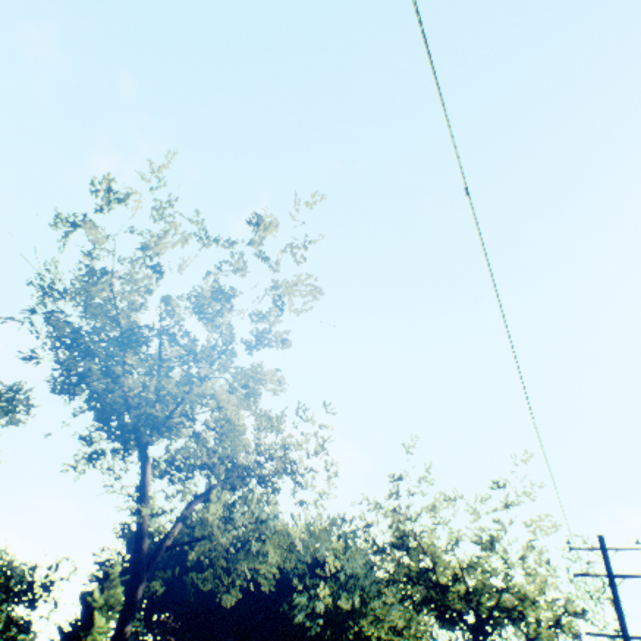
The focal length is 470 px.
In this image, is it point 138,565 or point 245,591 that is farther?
point 245,591

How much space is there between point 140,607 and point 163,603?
7.04 m

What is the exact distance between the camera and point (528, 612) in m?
33.1

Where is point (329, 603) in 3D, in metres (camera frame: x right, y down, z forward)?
(0.81, 32.98, 52.73)

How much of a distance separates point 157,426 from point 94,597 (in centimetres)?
3920

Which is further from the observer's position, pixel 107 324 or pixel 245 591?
pixel 245 591

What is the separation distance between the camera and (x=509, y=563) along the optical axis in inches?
1413

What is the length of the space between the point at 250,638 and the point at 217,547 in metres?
53.5

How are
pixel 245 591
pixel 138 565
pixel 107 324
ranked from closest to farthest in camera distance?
pixel 138 565 < pixel 107 324 < pixel 245 591

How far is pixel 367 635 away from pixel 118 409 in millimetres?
50599

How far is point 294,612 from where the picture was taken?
52344 millimetres

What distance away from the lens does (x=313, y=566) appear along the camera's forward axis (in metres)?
60.0

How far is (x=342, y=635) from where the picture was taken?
2108 inches

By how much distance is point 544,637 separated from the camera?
32000 mm

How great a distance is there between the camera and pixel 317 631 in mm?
51339

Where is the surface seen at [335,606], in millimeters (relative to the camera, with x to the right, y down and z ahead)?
(1609, 35888, 56817)

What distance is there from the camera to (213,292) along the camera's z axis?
16.8 m

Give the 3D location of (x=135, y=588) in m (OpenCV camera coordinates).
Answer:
(-6.54, 9.47, 15.56)

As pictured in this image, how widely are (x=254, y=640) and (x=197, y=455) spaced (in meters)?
52.3

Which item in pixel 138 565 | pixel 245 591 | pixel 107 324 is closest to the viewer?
pixel 138 565

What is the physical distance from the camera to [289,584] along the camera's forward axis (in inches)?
2282

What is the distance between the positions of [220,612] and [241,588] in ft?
16.6
